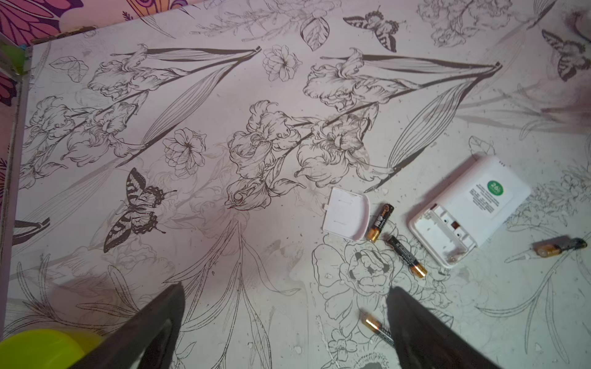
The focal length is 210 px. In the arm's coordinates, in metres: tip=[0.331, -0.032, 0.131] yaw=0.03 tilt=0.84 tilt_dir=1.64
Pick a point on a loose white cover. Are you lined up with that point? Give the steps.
Loose white cover: at (347, 217)
Spot straight below the gripper: (287, 282)
Error right in the image ≈ 0.066 m
Error up in the image ≈ 0.060 m
Image right, in the arm's axes = (cos(yaw), sin(yaw)) = (cos(0.03), sin(0.03)) = (1.000, 0.030)
Image up, in the arm's axes = (-sin(yaw), cos(yaw)) = (-0.030, 1.000)
Move = error right × image right + error up × image up = 0.066 × (1.000, 0.030) + 0.060 × (-0.030, 1.000) = (0.064, 0.062) m
Target = tip + move = (0.331, -0.032) + (0.064, 0.062) = (0.395, 0.030) m
Distance to move = √(0.064² + 0.062²) = 0.089 m
Lined up (within 0.02 m)? 0.089 ≥ 0.02, so no
